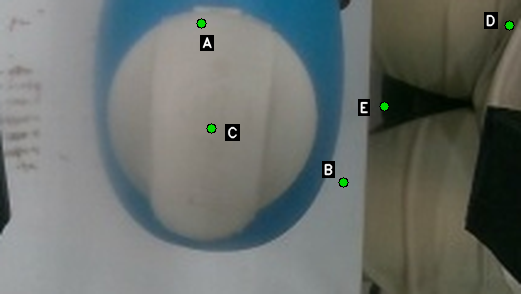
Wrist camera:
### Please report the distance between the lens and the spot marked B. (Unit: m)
0.378 meters.

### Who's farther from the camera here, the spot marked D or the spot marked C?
The spot marked D.

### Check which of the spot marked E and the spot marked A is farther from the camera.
The spot marked E.

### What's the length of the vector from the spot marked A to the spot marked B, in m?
0.304 meters.

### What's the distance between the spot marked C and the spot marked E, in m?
0.531 meters.

